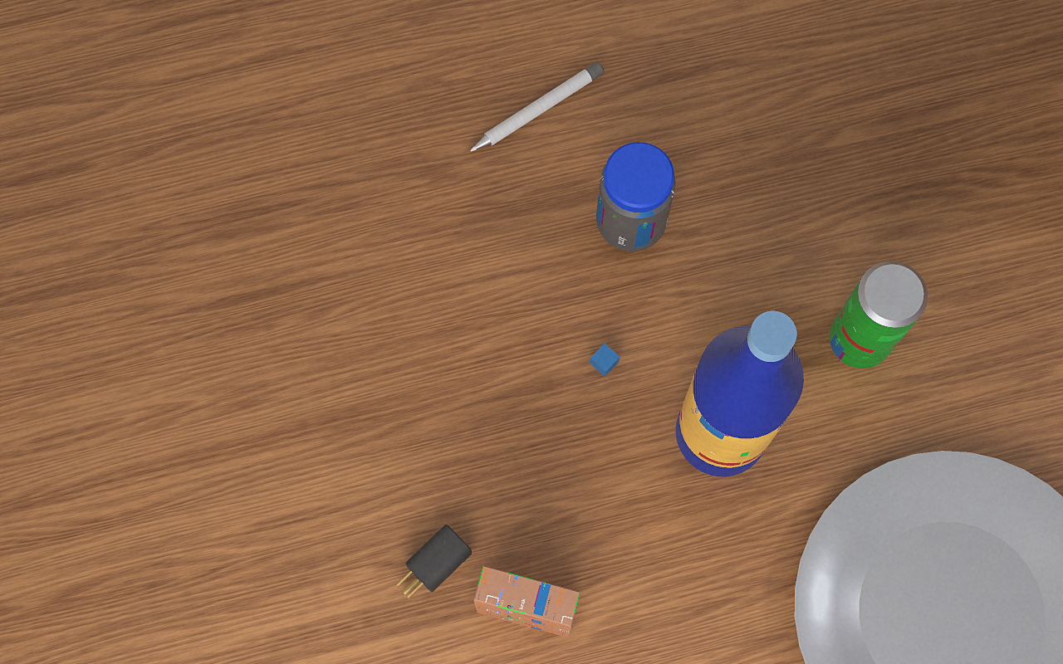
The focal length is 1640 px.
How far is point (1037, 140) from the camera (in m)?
1.425
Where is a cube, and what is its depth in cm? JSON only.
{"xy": [604, 359], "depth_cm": 135.3}
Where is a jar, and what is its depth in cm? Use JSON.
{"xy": [635, 197], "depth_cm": 129.4}
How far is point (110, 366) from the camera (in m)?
1.369
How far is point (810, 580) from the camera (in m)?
1.302
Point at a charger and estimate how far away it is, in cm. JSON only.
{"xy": [436, 560], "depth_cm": 129.5}
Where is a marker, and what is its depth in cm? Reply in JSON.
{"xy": [540, 105], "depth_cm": 142.0}
